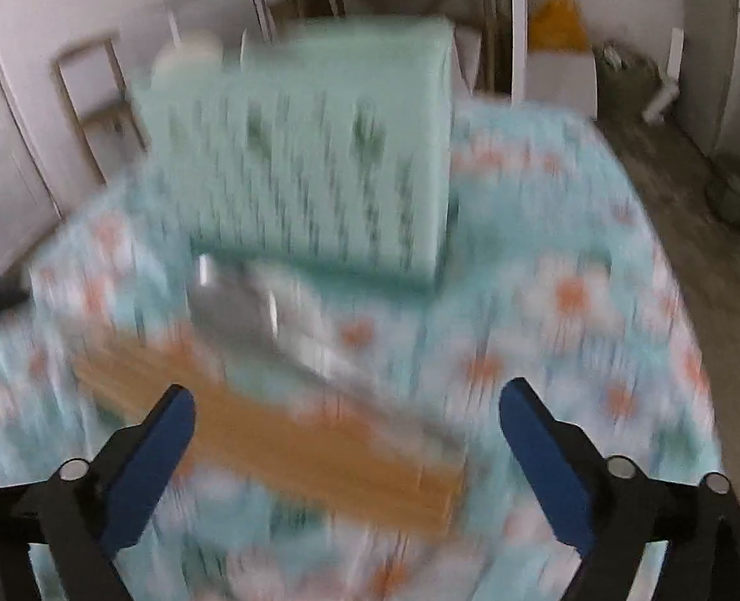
<question>how far between the point at (193, 466) and the point at (548, 72)
Give it in millimetres. Return JSON.</question>
<answer>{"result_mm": 1807}</answer>
<question>Give the pixel coordinates of a metal spoon. Return JSON.</question>
<answer>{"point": [236, 315]}</answer>
